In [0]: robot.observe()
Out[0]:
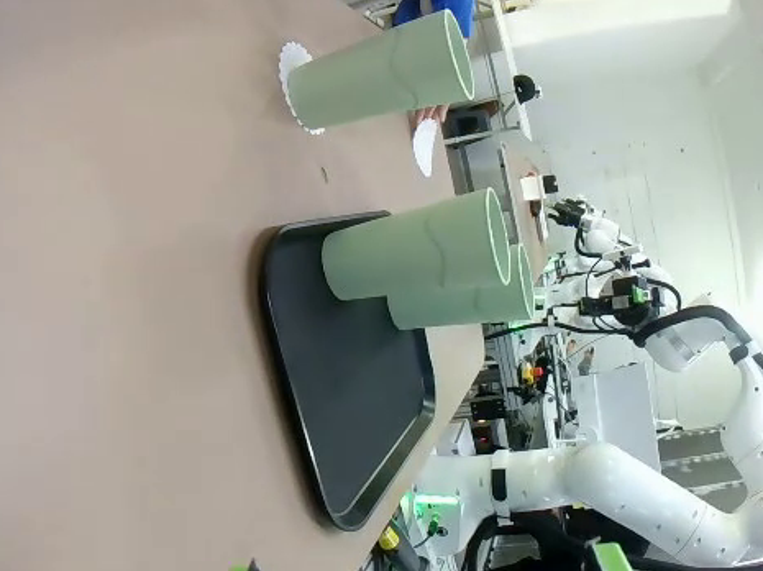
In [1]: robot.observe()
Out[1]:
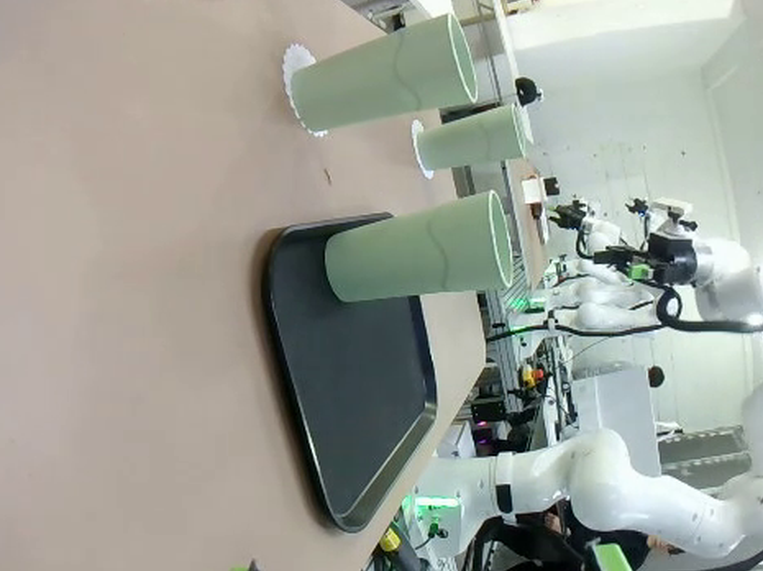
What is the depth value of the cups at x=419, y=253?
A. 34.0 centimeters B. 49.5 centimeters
B
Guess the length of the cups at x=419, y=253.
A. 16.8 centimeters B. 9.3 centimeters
A
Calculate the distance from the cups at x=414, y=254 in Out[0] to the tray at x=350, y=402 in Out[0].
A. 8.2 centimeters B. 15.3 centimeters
B
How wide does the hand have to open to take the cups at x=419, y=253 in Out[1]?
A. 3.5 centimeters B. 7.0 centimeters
B
